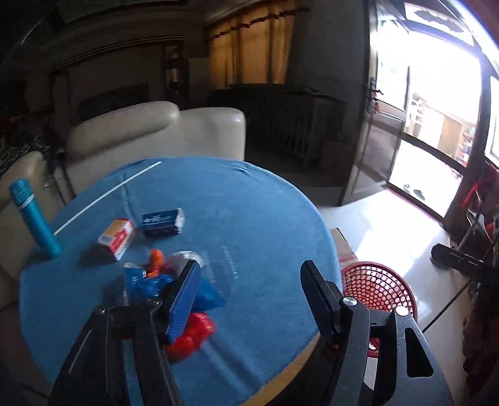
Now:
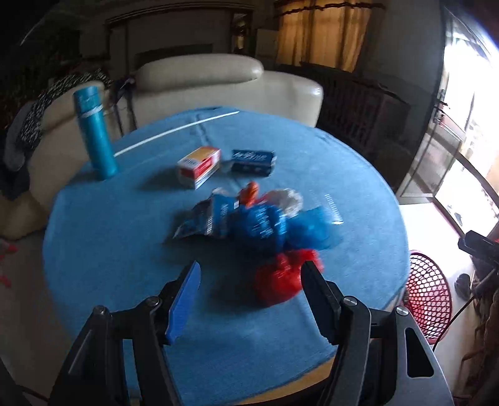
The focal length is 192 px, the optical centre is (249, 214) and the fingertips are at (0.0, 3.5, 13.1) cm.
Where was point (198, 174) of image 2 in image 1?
[114, 249]
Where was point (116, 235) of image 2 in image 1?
[68, 311]
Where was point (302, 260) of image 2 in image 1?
[194, 324]
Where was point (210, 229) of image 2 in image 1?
[126, 301]
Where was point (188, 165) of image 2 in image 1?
[105, 242]
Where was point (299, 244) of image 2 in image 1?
[194, 306]
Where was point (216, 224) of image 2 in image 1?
[130, 295]
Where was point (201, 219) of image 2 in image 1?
[119, 293]
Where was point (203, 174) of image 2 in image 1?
[120, 247]
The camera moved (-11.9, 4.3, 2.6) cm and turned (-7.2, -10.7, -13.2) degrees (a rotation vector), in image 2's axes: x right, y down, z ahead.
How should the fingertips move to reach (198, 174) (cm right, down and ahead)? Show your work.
In image 1: (114, 249)
Lens distortion: too large to triangulate
Depth by eye ≈ 33.4 cm
Right of the camera ≈ -9.2 cm
Down from the camera ≈ -7.2 cm
Offset = (right, down, depth) - fingertips = (-9.2, -7.2, 33.4) - (0.0, 3.5, 13.1) = (-9.2, -10.7, 20.3) cm
Would the fingertips close on that exact spot? no
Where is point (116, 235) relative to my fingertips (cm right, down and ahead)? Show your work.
In image 1: (68, 311)
Lens distortion: too large to triangulate
Depth by eye ≈ 25.8 cm
Right of the camera ≈ -21.6 cm
Down from the camera ≈ 3.5 cm
Offset = (right, down, depth) - fingertips = (-21.6, 3.5, 25.8) - (0.0, 3.5, 13.1) = (-21.6, 0.0, 12.7) cm
Would the fingertips close on that exact spot? no
